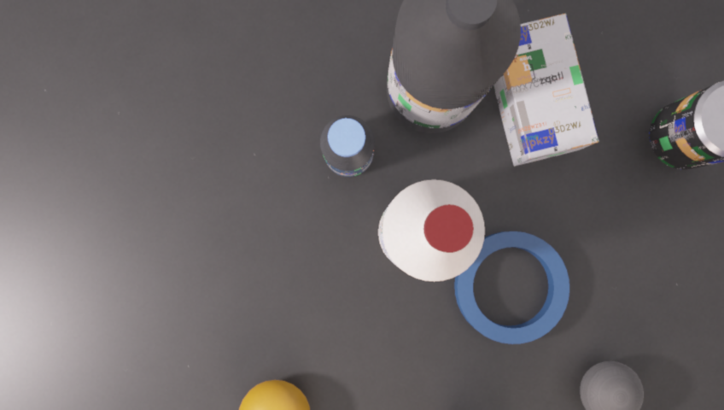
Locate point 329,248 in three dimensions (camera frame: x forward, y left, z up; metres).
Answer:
(0.833, 0.032, -0.042)

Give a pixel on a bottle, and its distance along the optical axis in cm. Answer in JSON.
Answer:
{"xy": [436, 229], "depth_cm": 53.3}

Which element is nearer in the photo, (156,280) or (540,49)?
(540,49)

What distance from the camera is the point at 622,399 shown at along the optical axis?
2.530 feet

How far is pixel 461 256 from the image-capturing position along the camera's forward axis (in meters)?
0.619

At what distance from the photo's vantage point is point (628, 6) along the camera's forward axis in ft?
2.764

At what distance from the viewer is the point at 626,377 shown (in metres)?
0.779

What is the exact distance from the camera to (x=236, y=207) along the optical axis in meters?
0.835

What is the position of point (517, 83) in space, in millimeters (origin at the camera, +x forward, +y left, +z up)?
(761, -137, 107)

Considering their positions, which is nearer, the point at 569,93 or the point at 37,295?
the point at 569,93

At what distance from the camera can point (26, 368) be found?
0.829 meters

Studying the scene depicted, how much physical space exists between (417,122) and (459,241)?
270 mm

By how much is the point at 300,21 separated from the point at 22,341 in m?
0.408

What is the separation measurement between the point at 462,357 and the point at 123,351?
1.067 ft

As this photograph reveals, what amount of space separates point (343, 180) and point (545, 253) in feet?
0.669

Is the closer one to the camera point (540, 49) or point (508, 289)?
point (540, 49)

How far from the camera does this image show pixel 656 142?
0.817 meters

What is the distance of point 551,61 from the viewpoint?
0.762m
